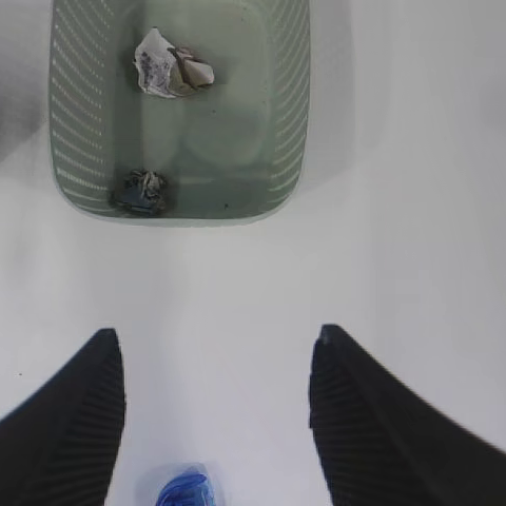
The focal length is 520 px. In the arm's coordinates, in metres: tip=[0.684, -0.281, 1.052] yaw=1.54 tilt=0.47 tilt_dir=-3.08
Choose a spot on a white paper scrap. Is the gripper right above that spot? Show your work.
White paper scrap: at (172, 63)
Where the gripper would land: (223, 281)
Offset right in the image ≈ -0.036 m
Offset up in the image ≈ 0.158 m
Image right, in the arm's axes = (cos(yaw), sin(yaw)) = (cos(1.54), sin(1.54)) = (0.031, 1.000)
Image up, in the arm's axes = (-sin(yaw), cos(yaw)) = (-1.000, 0.031)
Move = offset right × image right + offset up × image up = -0.036 × (0.031, 1.000) + 0.158 × (-1.000, 0.031) = (-0.159, -0.031) m
New position = tip + move = (0.684, -0.281) + (-0.159, -0.031) = (0.525, -0.312) m
Length of the move = √((-0.159)² + (-0.031)²) = 0.162 m
Lined up (within 0.02 m)? 0.162 ≥ 0.02, so no
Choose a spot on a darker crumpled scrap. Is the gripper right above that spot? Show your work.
Darker crumpled scrap: at (139, 192)
Where the gripper would land: (223, 281)
Offset right in the image ≈ -0.060 m
Offset up in the image ≈ 0.065 m
Image right, in the arm's axes = (cos(yaw), sin(yaw)) = (cos(1.54), sin(1.54)) = (0.031, 1.000)
Image up, in the arm's axes = (-sin(yaw), cos(yaw)) = (-1.000, 0.031)
Move = offset right × image right + offset up × image up = -0.060 × (0.031, 1.000) + 0.065 × (-1.000, 0.031) = (-0.067, -0.058) m
New position = tip + move = (0.684, -0.281) + (-0.067, -0.058) = (0.617, -0.339) m
Length of the move = √((-0.067)² + (-0.058)²) = 0.089 m
Lined up (within 0.02 m)? 0.089 ≥ 0.02, so no
